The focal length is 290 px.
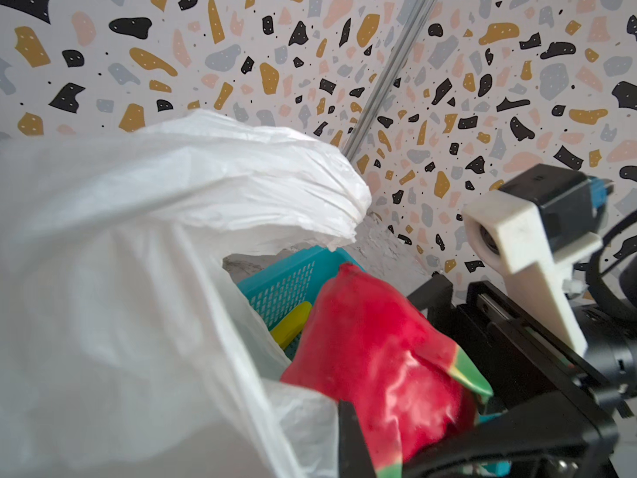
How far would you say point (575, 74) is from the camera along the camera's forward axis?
0.54 m

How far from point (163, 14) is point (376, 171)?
583 millimetres

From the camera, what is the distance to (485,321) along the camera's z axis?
17.7 centimetres

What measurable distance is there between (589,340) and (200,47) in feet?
1.92

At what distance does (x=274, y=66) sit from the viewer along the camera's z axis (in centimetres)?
58.6

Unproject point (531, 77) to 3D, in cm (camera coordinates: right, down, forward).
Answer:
(44.3, -31.1, 58.5)

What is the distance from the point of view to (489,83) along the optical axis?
636 mm

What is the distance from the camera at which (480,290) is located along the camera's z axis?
0.648 feet

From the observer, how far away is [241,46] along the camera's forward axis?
52.8 cm

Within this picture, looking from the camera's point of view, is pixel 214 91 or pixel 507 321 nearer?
pixel 507 321

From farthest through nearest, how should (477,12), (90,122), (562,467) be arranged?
(477,12) > (90,122) > (562,467)

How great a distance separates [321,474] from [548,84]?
0.77 meters

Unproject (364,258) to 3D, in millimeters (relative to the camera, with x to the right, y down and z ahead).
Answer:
(105, 42, 649)

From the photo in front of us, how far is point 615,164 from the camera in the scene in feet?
1.70

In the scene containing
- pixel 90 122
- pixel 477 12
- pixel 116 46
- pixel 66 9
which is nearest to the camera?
pixel 66 9

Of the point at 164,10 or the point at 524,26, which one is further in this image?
the point at 524,26

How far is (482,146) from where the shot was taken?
2.182 ft

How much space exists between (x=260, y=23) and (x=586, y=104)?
62.0cm

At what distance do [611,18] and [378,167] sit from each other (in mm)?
524

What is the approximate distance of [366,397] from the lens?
0.12 meters

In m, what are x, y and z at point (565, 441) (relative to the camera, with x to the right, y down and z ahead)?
(0.098, 0.075, 0.105)

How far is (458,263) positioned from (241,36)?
66.4 centimetres

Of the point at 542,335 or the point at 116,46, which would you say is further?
the point at 116,46
